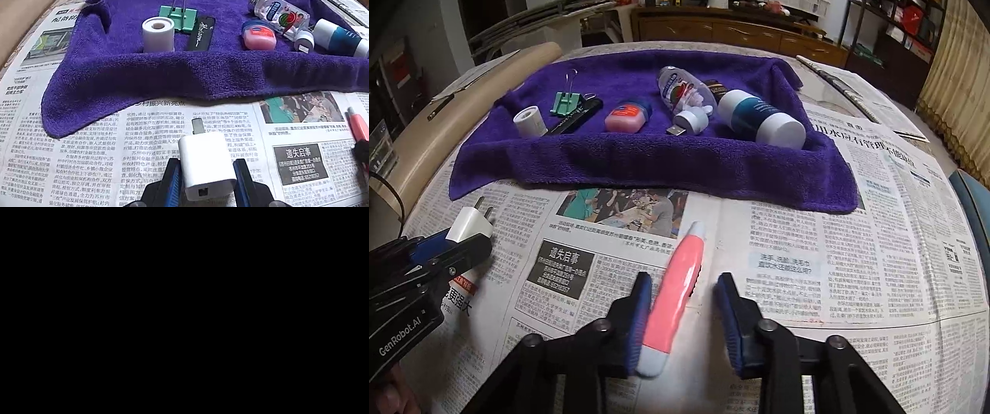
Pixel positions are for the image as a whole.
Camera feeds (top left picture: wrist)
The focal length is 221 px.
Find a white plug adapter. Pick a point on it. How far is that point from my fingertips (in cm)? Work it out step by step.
Where the fingertips would meet: pixel (205, 166), depth ≈ 13.1 cm
White plug adapter: pixel (206, 166), depth ≈ 10.4 cm
Forward = object depth - fingertip depth = 10.4 - 13.1 = -2.7 cm
Right of the fingertips ≈ 0.0 cm
Down from the fingertips ≈ -0.7 cm
Straight-line distance = sqrt(forward^2 + right^2 + down^2) = sqrt((-2.7)^2 + 0.0^2 + (-0.7)^2) = 2.8 cm
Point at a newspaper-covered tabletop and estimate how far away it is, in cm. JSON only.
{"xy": [74, 183], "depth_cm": 11.9}
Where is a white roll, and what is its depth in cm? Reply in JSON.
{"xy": [158, 34], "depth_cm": 17.4}
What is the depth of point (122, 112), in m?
0.158
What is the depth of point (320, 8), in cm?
29.3
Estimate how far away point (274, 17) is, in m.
0.243
